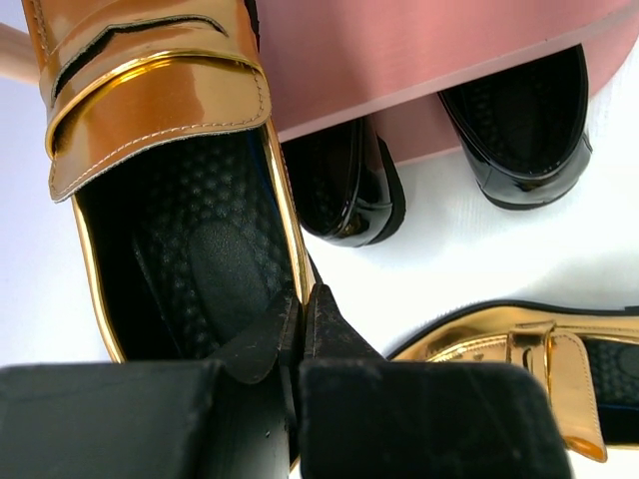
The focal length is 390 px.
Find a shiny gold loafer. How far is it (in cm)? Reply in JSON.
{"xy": [138, 64], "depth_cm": 10.4}
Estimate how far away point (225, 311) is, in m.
0.147
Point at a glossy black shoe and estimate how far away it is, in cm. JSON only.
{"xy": [502, 105], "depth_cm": 26.9}
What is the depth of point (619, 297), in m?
0.307
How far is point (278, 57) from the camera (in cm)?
20.9
